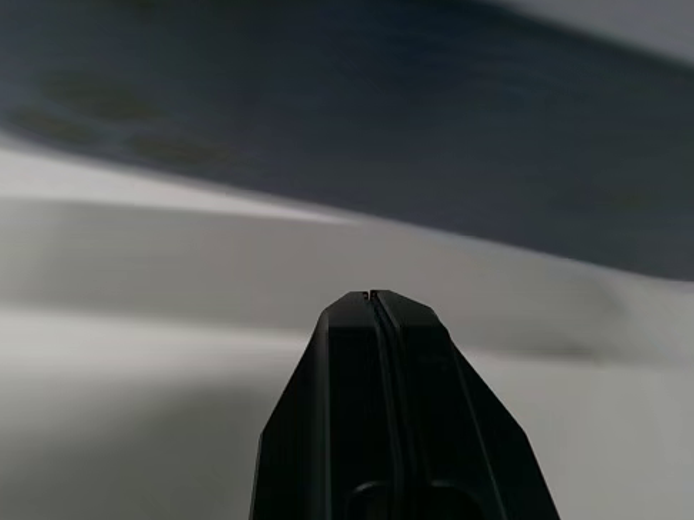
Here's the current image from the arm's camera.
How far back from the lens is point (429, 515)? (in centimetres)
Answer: 6.2 centimetres
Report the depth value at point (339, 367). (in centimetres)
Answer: 7.1 centimetres
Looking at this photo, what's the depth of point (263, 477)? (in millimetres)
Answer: 62 millimetres
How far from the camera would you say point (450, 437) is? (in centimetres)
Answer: 6.4 centimetres
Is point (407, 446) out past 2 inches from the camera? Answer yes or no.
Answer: yes
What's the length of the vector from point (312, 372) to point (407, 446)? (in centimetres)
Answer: 1.7 centimetres
